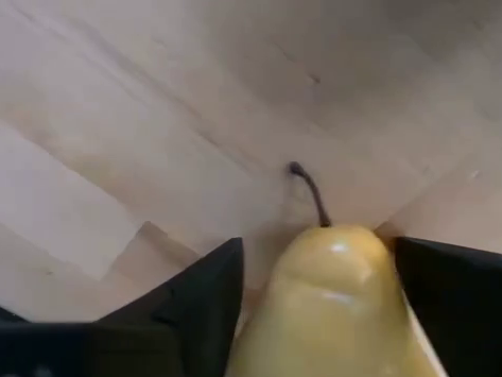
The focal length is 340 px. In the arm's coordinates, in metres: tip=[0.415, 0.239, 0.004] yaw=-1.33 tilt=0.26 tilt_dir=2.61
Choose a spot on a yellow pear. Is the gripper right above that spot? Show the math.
Yellow pear: at (334, 308)
Spot straight below the gripper: (326, 251)
Gap right in the picture ≈ 0.004 m
Gap up in the picture ≈ 0.001 m
Picture right, in the arm's axes = (cos(yaw), sin(yaw)) = (cos(-1.33), sin(-1.33)) = (0.238, -0.971)
Picture up, in the arm's axes = (-sin(yaw), cos(yaw)) = (0.971, 0.238)
Move = gap right × picture right + gap up × picture up = 0.004 × (0.238, -0.971) + 0.001 × (0.971, 0.238) = (0.002, -0.004) m
Goal = tip + move = (0.415, 0.239) + (0.002, -0.004) = (0.417, 0.235) m
Distance to move = √(0.002² + (-0.004)²) = 0.004 m
Lined up (within 0.02 m)? 0.004 < 0.02, so yes
